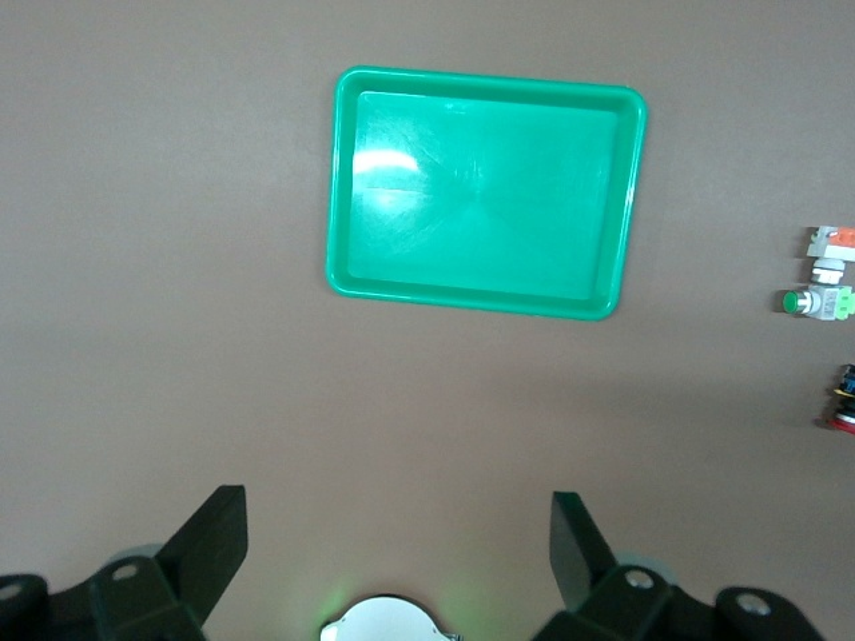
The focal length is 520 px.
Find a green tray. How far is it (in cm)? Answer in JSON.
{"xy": [335, 200], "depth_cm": 58.6}
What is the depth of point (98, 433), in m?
0.68
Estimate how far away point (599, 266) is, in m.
0.60
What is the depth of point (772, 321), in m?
0.61
